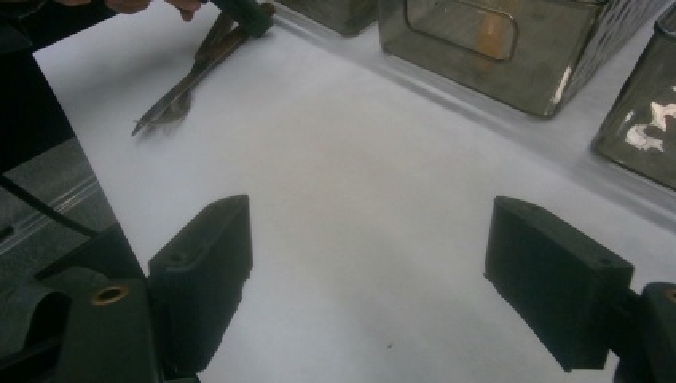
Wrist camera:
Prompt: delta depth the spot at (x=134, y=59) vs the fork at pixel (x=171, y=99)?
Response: I'd say 6.5 cm.

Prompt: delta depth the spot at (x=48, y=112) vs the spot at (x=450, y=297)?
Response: I'd say 96.4 cm.

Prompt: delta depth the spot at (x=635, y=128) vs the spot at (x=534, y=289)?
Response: I'd say 9.6 cm.

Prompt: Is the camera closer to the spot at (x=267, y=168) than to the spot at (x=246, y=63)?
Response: yep

